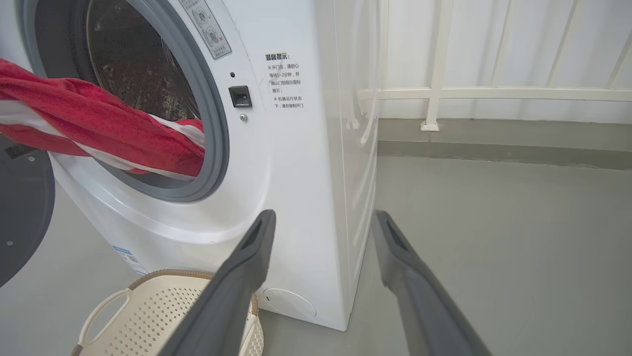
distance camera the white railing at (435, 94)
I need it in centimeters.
About 86.8 cm.

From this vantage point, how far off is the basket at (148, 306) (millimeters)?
About 469 mm.

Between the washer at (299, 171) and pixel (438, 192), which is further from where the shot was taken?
Pixel (438, 192).

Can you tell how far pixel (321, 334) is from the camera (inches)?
About 17.8 in.

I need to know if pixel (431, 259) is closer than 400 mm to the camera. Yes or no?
No.

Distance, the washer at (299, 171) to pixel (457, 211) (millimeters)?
About 608 mm.

